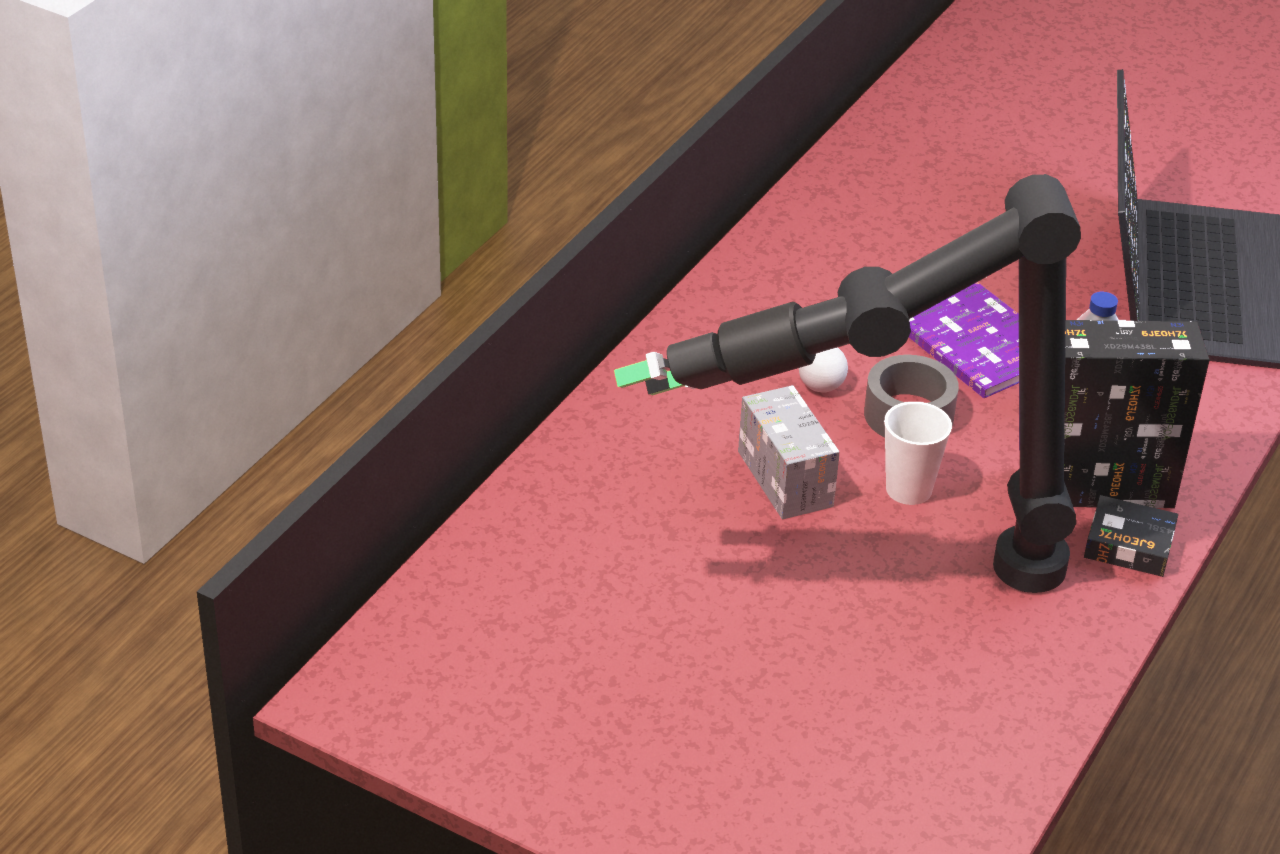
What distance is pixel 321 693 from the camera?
2.362m

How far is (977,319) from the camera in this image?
2848mm

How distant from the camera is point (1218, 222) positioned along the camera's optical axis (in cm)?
302.3

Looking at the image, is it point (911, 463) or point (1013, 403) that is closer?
point (911, 463)

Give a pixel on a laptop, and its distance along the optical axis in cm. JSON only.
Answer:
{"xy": [1200, 265], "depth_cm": 294.9}

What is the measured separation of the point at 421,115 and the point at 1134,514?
1.849 m

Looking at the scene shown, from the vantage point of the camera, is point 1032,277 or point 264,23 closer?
point 1032,277

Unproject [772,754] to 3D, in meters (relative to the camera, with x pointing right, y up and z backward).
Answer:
(0.129, -0.319, -2.318)

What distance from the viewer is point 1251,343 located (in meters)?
2.832

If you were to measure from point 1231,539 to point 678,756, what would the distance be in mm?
1848

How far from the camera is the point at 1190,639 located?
371.9cm

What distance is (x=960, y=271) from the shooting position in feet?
7.256

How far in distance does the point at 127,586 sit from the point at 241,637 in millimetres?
1485

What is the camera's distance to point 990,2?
3.462 m

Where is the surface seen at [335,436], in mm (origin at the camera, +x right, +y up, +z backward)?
(-516, -16, -4031)

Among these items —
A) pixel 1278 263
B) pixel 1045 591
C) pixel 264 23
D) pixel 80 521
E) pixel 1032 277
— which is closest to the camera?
pixel 1032 277

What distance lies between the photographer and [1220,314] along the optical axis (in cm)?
287.2

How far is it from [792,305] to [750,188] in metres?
0.859
